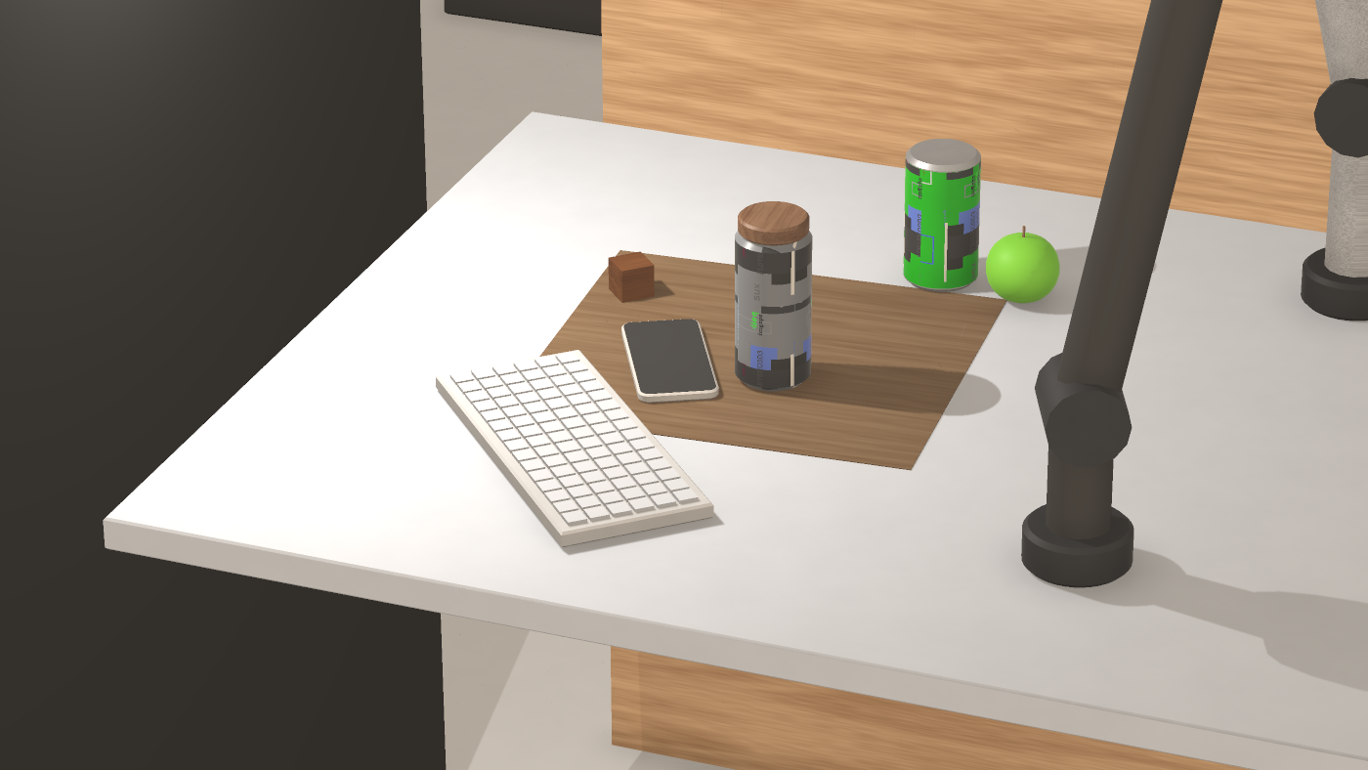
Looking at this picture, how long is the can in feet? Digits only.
0.4

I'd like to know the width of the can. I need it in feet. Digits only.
0.2

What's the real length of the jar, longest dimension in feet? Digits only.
0.5

